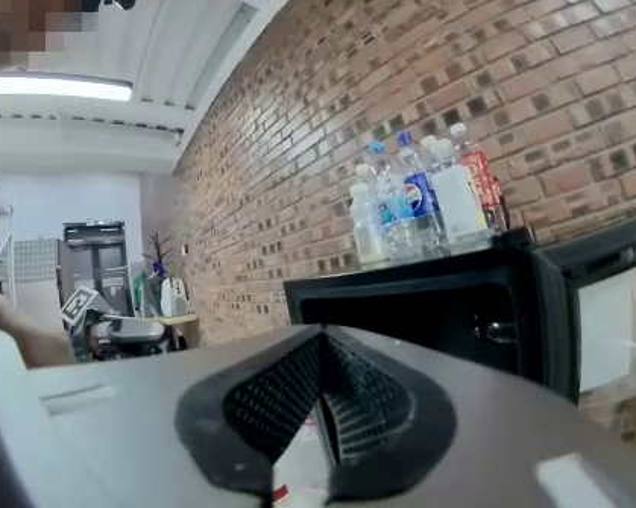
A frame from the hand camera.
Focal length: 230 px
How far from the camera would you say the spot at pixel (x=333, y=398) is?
about 4.2 in
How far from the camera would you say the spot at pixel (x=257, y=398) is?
about 2.7 in
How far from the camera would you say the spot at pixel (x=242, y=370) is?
about 2.8 in
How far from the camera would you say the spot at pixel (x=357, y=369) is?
about 3.4 in
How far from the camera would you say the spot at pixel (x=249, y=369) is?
about 2.8 in
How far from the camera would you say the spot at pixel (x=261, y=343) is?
about 3.6 in
